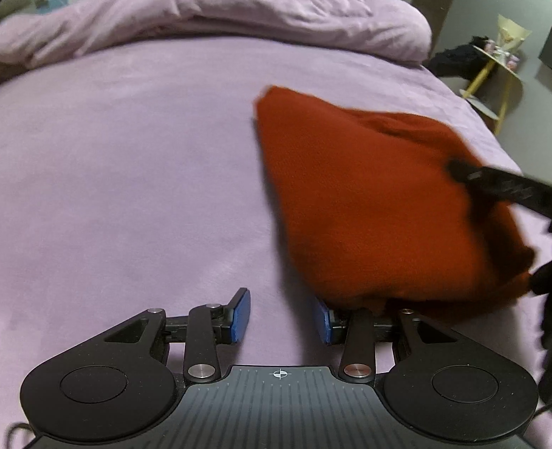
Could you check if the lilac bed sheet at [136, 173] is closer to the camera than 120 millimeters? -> No.
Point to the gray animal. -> No gray animal in view.
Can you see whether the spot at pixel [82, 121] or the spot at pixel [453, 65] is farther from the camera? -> spot at pixel [453, 65]
